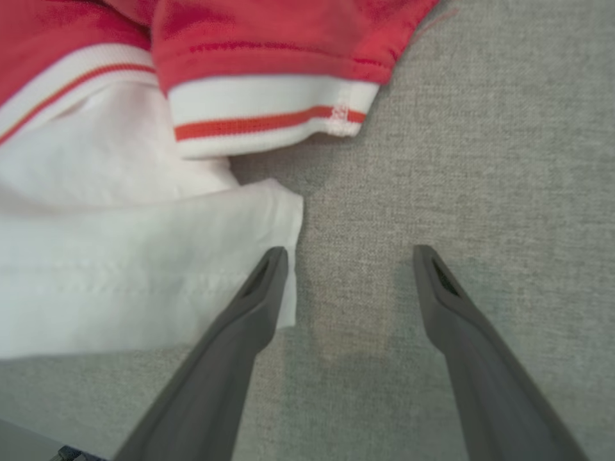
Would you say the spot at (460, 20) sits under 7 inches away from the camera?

yes

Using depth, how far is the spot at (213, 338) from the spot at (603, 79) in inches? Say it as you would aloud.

five inches

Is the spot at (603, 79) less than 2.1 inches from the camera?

no

